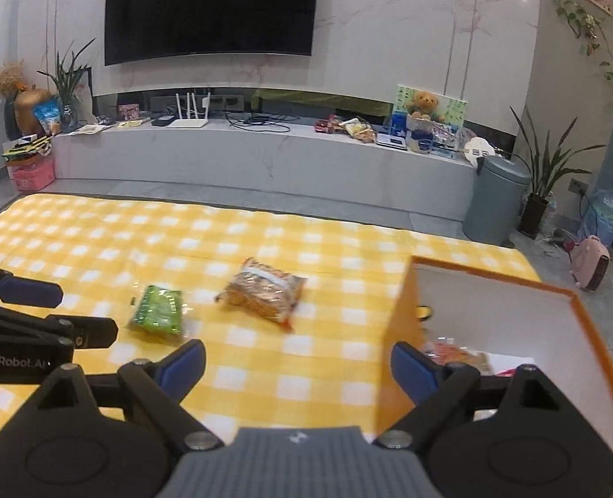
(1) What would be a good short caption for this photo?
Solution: A gripper reaches over a table with two packets and an open box in a living room.
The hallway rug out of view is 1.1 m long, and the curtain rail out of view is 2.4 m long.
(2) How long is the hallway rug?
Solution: 1.1 m
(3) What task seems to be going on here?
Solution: Sorting packets into a box
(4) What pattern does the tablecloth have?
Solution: It has a yellow and white checked pattern.
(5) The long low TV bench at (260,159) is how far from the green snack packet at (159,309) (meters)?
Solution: 1.32 m.
